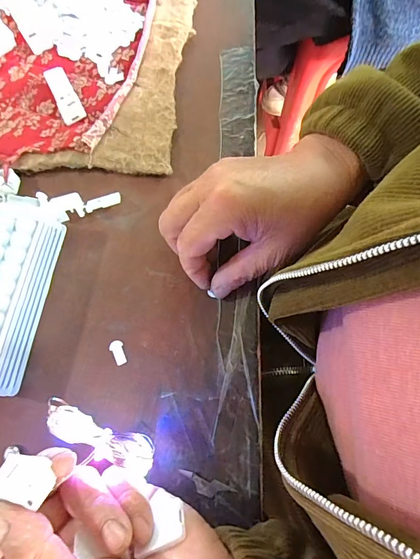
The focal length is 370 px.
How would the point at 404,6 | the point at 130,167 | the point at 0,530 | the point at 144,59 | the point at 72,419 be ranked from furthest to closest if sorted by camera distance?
the point at 404,6 → the point at 144,59 → the point at 130,167 → the point at 72,419 → the point at 0,530

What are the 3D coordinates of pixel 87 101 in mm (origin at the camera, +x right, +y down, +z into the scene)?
(-107, -157, 324)

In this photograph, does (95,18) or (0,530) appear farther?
(95,18)

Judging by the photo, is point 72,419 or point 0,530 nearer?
point 0,530

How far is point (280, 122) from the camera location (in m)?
1.012

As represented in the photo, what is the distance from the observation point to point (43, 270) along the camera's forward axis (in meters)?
0.270

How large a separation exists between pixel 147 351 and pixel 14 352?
8.8cm

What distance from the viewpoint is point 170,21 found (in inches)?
13.78

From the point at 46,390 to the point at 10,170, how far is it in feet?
0.586

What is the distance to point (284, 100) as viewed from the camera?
0.974 meters

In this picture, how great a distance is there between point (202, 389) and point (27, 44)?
1.159ft

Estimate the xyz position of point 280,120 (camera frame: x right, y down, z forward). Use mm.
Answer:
(195, -438, 1013)

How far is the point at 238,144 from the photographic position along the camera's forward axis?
31.5 centimetres

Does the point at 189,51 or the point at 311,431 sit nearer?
the point at 311,431

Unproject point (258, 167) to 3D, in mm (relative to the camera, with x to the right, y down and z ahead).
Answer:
(30, -68, 225)

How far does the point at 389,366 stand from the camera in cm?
16.0

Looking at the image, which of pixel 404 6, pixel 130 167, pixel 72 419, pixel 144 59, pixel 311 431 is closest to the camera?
pixel 72 419

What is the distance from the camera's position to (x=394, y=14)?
0.610 m

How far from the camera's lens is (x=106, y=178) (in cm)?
30.8

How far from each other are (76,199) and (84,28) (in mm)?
182

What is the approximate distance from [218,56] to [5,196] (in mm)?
230

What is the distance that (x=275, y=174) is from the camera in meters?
0.219

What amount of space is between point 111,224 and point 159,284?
0.219 feet
